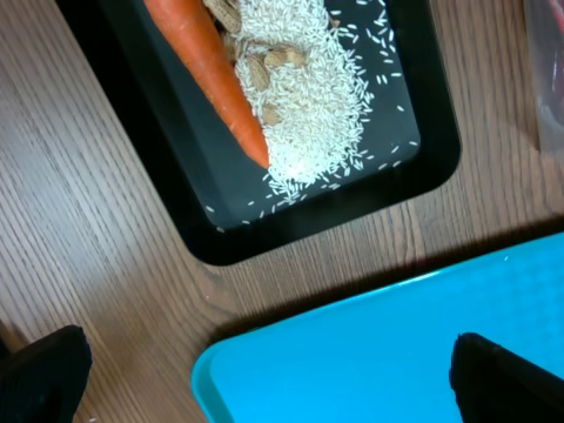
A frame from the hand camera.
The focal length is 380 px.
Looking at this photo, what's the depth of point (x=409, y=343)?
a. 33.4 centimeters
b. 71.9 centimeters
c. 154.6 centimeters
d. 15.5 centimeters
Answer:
a
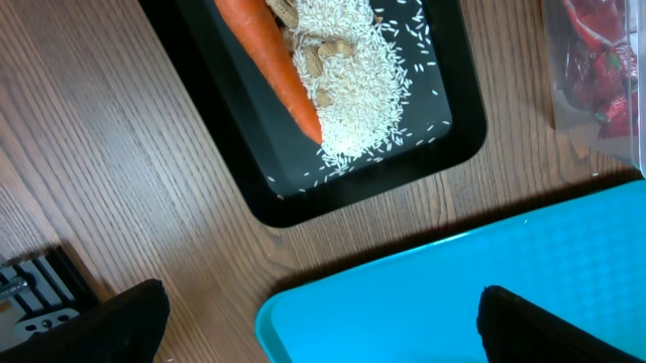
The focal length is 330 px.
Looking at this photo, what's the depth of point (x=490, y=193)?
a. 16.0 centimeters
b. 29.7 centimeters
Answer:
b
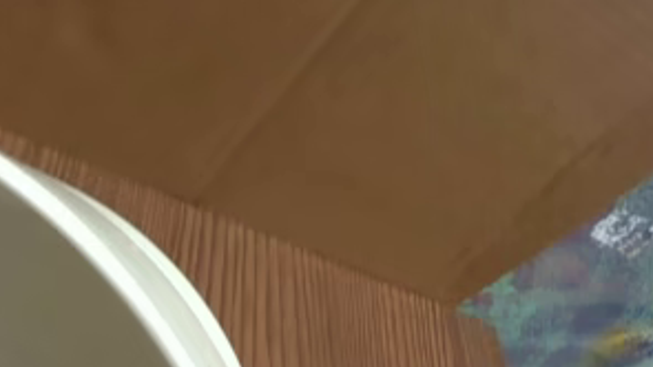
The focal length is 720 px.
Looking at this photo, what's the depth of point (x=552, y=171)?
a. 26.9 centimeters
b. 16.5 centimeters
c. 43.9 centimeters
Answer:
c
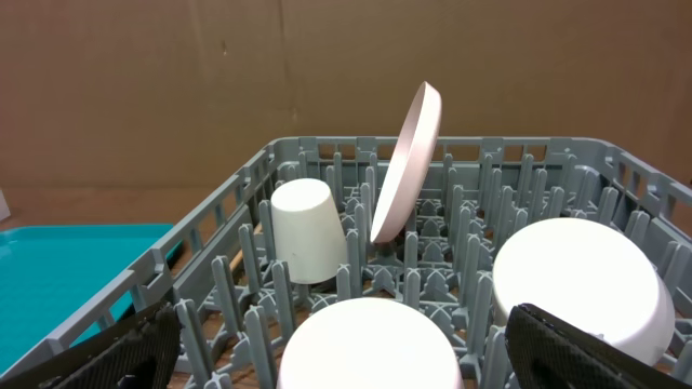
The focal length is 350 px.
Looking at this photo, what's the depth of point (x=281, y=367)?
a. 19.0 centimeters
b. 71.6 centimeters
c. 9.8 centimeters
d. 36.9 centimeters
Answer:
a
